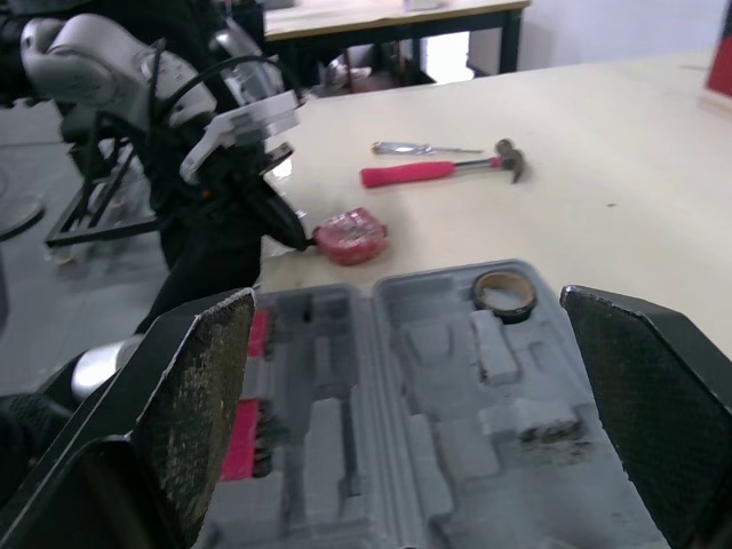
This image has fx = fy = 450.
> What's the distance to the spot at pixel (634,379) from the camera position? Use mm. Digits only.
75
> Next, the distance between the spot at pixel (359,286) and the spot at pixel (634,379). Use mm. Digits only.
293
> The spot at pixel (526,411) and the spot at pixel (359,286): which is further from the camera?
spot at pixel (359,286)
> How much distance separates the camera from the spot at pixel (36,89)? Use mm. Digits only.
315
> Distance of the spot at pixel (427,284) from the lens? Use mm. Digits only.
320
